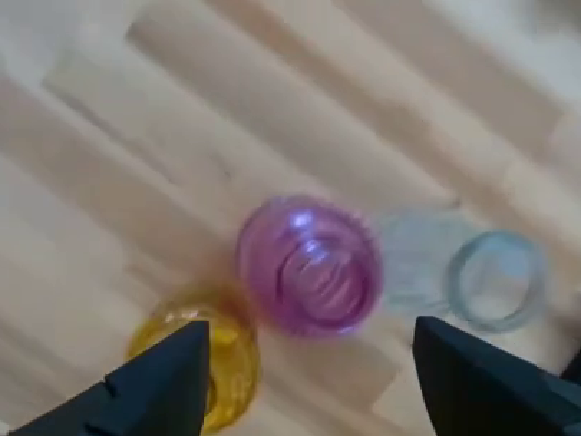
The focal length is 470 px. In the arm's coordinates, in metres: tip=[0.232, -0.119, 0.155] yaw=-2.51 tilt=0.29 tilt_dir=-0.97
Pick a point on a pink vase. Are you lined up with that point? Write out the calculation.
Pink vase: at (307, 267)
Going straight down, the gripper lands at: (295, 296)
Error right in the image ≈ 0.004 m
Error up in the image ≈ 0.011 m
Image right, in the arm's axes = (cos(yaw), sin(yaw)) = (cos(-2.51), sin(-2.51)) = (-0.807, -0.590)
Image up, in the arm's axes = (-sin(yaw), cos(yaw)) = (0.590, -0.807)
Move = error right * image right + error up * image up = 0.004 * (-0.807, -0.590) + 0.011 * (0.590, -0.807) = (0.003, -0.011) m
Goal = tip + move = (0.232, -0.119) + (0.003, -0.011) = (0.235, -0.130) m
Distance to move = sqrt(0.003^2 + (-0.011)^2) = 0.011 m
Lined up (within 0.02 m)? 0.011 < 0.02, so yes
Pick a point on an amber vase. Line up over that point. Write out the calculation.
Amber vase: at (230, 367)
Going straight down, the gripper lands at: (295, 296)
Error right in the image ≈ -0.026 m
Error up in the image ≈ -0.036 m
Image right, in the arm's axes = (cos(yaw), sin(yaw)) = (cos(-2.51), sin(-2.51)) = (-0.807, -0.590)
Image up, in the arm's axes = (-sin(yaw), cos(yaw)) = (0.590, -0.807)
Move = error right * image right + error up * image up = -0.026 * (-0.807, -0.590) + (-0.036) * (0.590, -0.807) = (0.000, 0.044) m
Goal = tip + move = (0.232, -0.119) + (0.000, 0.044) = (0.232, -0.075) m
Distance to move = sqrt(0.000^2 + 0.044^2) = 0.044 m
Lined up already (within 0.02 m)? 0.044 >= 0.02, so no
